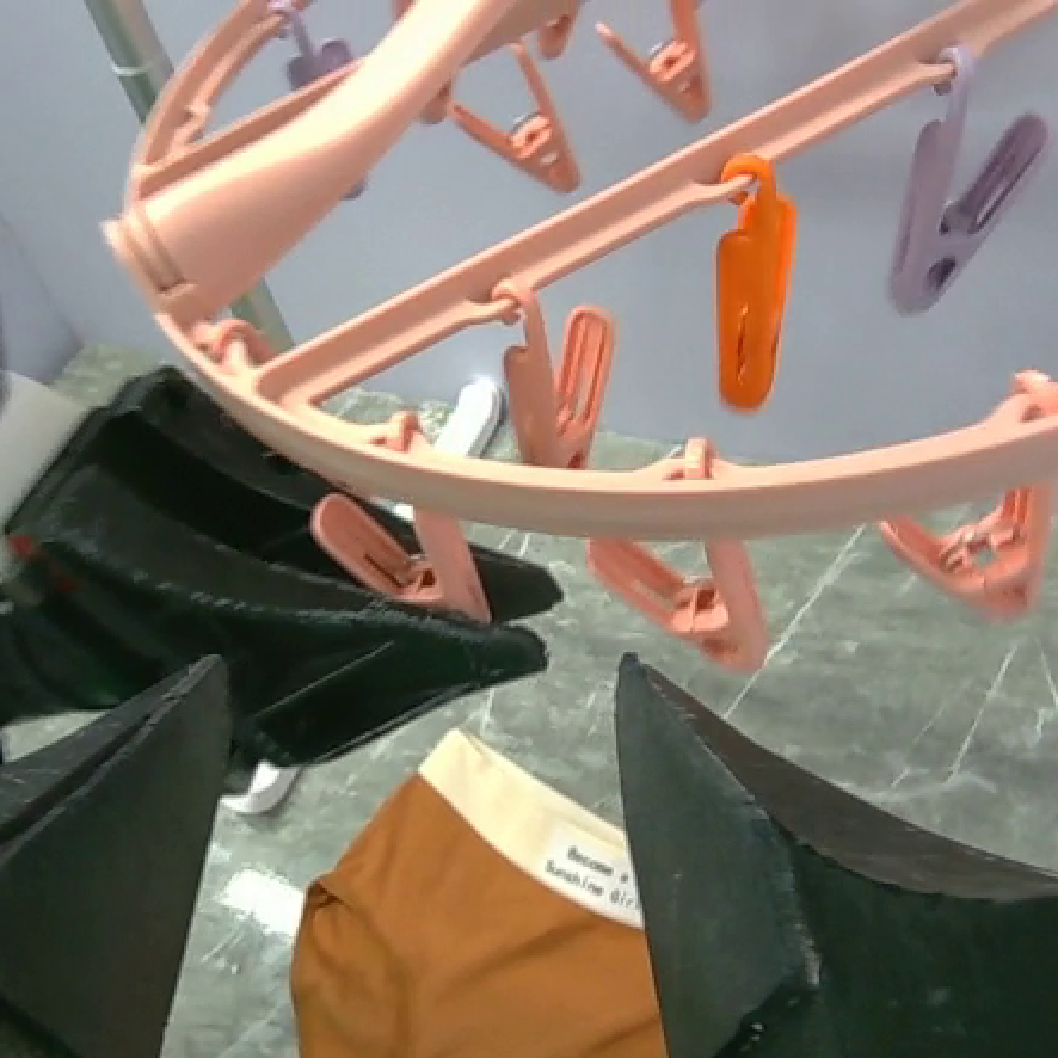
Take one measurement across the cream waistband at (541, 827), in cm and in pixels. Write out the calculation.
Actual size ≈ 4.9 cm
Opposite edges: (518, 865), (561, 797)
Size in the image = √((561 − 518)² + (865 − 797)²) = 80 px
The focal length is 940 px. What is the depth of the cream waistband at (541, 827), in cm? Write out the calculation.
Depth = focal length × actual size / size in the image = 940 × 4.9 / 80 = 57.6 cm
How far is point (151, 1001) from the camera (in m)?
0.113
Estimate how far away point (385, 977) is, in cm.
51.3
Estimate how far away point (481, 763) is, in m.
0.576
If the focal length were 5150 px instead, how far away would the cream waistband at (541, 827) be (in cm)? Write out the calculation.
Depth = focal length × actual size / size in the image = 5150 × 4.9 / 80 = 315.4 cm
